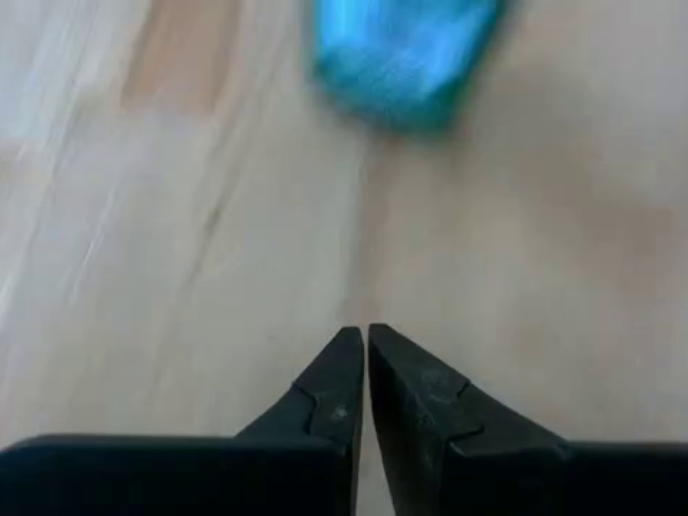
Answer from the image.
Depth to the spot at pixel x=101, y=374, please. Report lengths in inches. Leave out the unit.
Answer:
4.5
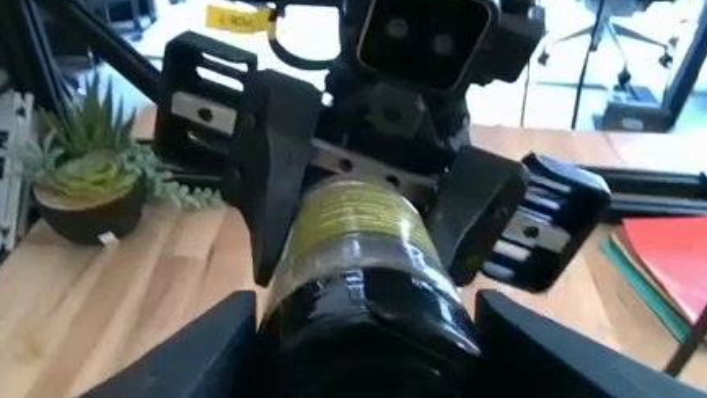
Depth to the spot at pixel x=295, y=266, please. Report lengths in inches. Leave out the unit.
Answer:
3.9
